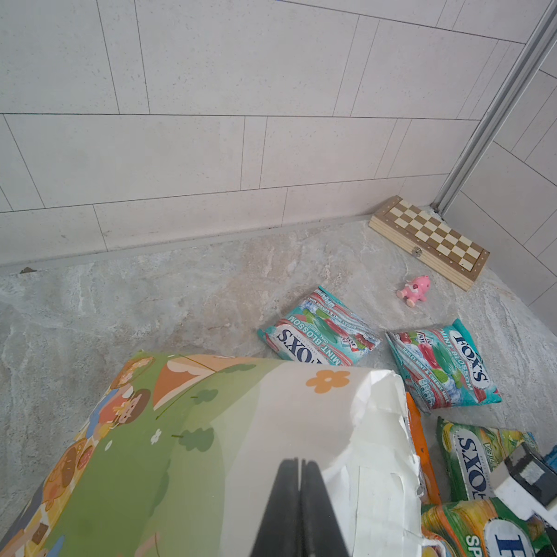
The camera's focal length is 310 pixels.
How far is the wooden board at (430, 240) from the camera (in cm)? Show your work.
Physical span ≈ 24.3 cm
Edge pixels: (381, 207), (480, 273)
Span in pixels = √((480 - 381)² + (273 - 207)²) = 119 px
Distance from the camera = focal length · physical span / span in pixels = 310 · 24.3 / 119 = 63.3 cm
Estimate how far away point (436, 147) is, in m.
0.698
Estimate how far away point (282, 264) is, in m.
0.574
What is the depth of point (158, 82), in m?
0.401
